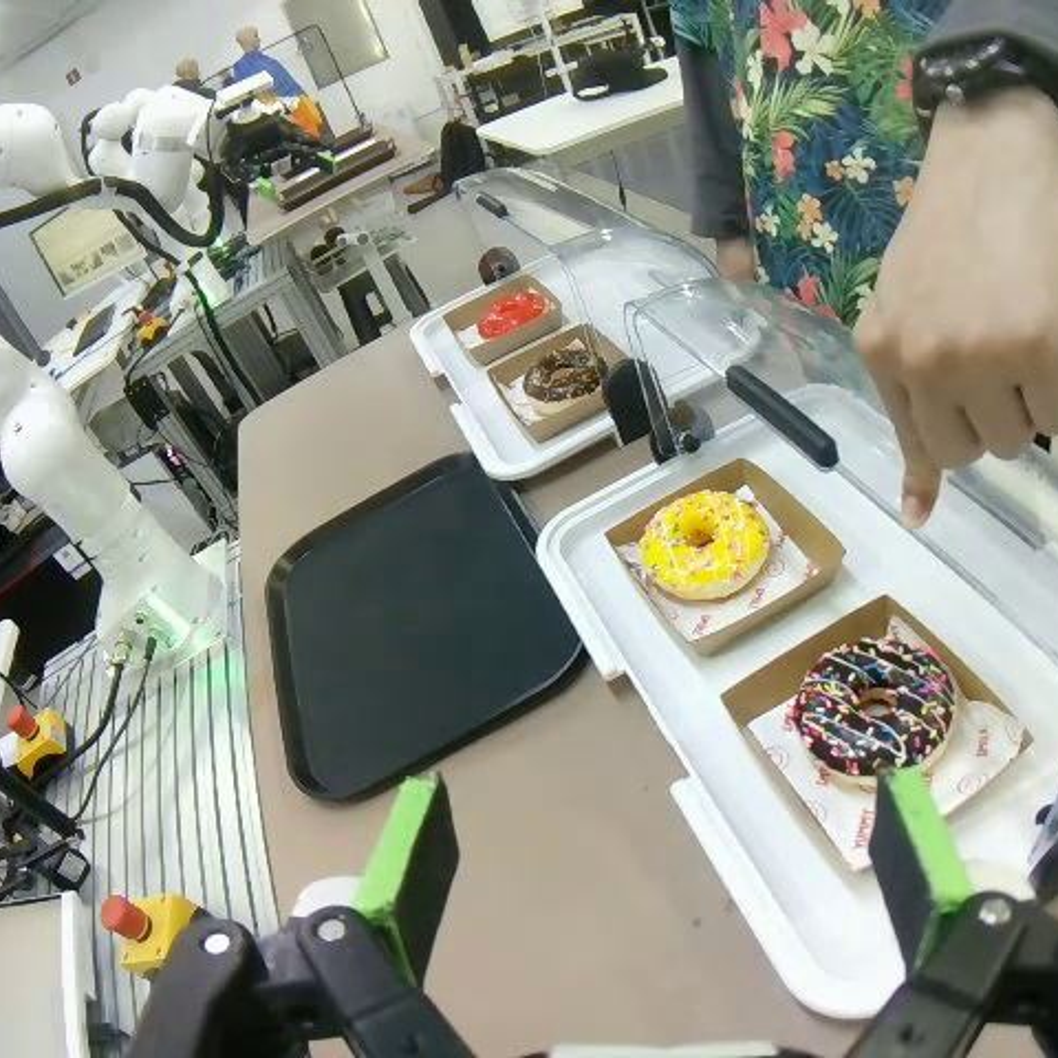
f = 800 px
Which half of the photo should I crop off to keep the donut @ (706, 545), right or left? Answer: left
If the robot was trying to centre the donut, did its aim overshoot to the left? Answer: yes
